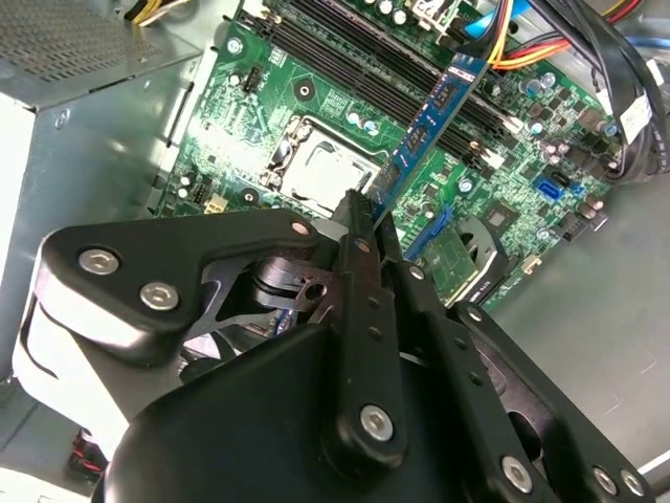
- What's the spatial distance between the surface at (397, 71) and the surface at (516, 444)?
- Approximately 7.9 inches
- Taking 6 inches as the threshold, is the surface at (305, 59) beyond it from the camera?
- Yes
- Find the distance between the surface at (397, 71) and the camera.
- Approximately 8.8 inches
- Work out how far the surface at (174, 375) is from the camera's viewpoint.
- Approximately 2.9 inches
- The surface at (106, 354) from the surface at (355, 148), distance?
- Approximately 7.8 inches
- I want to know how far the surface at (355, 148) is from the camera.
- Approximately 9.7 inches
- In terms of distance to the camera, which is greater: the surface at (270, 235) or the surface at (516, 444)?
- The surface at (270, 235)
- How far does the surface at (106, 354) lie from the point of view of this shot?
- Approximately 2.8 inches
